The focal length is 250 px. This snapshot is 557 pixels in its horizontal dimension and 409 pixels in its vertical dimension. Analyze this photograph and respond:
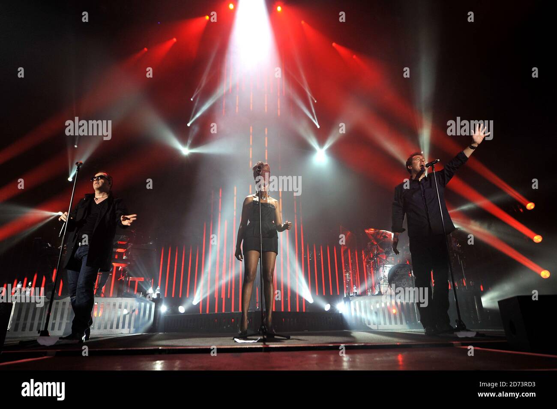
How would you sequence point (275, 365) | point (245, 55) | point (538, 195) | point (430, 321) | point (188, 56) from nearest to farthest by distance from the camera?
point (275, 365)
point (430, 321)
point (538, 195)
point (188, 56)
point (245, 55)

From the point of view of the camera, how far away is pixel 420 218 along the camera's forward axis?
290cm

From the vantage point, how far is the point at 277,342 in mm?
2006

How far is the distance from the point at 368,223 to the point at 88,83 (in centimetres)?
823

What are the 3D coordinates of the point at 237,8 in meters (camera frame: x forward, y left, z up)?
(8.12, 1.34, 6.35)

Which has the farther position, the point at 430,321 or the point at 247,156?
the point at 247,156

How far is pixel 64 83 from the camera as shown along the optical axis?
5395mm

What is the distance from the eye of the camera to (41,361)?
1.47 m

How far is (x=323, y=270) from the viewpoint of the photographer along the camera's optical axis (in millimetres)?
8898

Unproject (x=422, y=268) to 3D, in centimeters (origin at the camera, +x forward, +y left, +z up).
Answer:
(278, -159, -71)

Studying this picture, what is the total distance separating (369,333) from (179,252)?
6.87 metres

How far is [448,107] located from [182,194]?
7.78 m

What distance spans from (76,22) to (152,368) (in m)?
7.05

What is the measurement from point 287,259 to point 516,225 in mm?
5930

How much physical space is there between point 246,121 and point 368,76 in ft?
15.3

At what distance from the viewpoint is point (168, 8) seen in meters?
6.63

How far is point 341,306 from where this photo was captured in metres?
5.45

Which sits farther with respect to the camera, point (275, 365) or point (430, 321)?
point (430, 321)

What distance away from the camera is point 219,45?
818 centimetres

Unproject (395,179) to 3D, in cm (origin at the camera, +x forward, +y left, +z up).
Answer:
(716, -333, 72)

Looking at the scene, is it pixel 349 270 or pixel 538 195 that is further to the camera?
pixel 349 270

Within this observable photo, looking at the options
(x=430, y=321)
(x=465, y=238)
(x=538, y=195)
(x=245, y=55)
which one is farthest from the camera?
(x=245, y=55)

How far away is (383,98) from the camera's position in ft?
21.9
